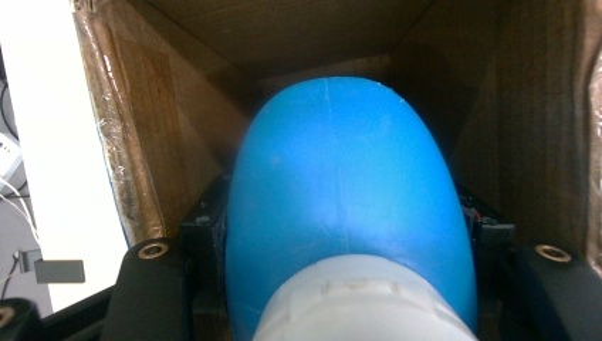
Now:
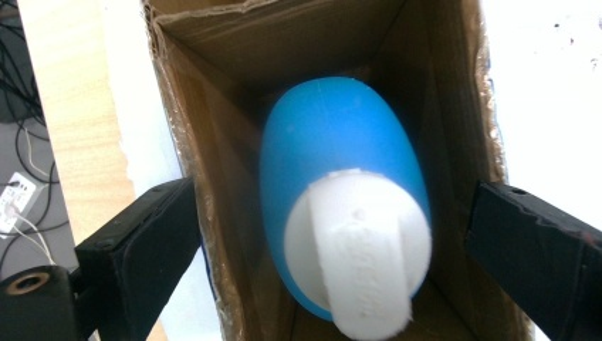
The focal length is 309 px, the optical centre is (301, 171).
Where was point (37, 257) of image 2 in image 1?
[17, 222]
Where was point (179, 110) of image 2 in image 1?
[114, 96]
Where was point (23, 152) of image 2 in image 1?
[8, 113]
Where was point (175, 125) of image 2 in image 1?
[105, 121]
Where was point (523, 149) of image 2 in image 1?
hidden
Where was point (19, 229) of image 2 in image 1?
[1, 192]
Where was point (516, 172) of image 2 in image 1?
hidden
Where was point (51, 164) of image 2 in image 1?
hidden
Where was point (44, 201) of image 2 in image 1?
hidden
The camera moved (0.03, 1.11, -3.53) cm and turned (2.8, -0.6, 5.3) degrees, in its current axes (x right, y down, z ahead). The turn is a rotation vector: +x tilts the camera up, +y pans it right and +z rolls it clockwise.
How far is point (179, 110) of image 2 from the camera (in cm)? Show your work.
In image 1: (114, 96)
Lens distortion: small
Without the rotation = (114, 96) rotated by (-2.8, 0.6, -5.3) degrees = (115, 129)
Parallax in x = 115 − 179 = -64 px
Pixels from centre = 115 − 301 = -186 px
Depth = (focal length × move right − pixels from centre × move ahead) / parallax = (309 × 0.03 − (-186) × (-3.53)) / (-64) = (9.27 − 656.58) / (-64) = -647.31 / (-64) = 10.1 cm
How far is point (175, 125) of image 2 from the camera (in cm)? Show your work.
In image 1: (105, 121)
Lens distortion: small
Without the rotation = (105, 121) rotated by (-2.8, 0.6, -5.3) degrees = (107, 155)
Parallax in x = 107 − 175 = -68 px
Pixels from centre = 107 − 301 = -194 px
Depth = (focal length × move right − pixels from centre × move ahead) / parallax = (309 × 0.03 − (-194) × (-3.53)) / (-68) = (9.27 − 684.82) / (-68) = -675.55 / (-68) = 9.9 cm
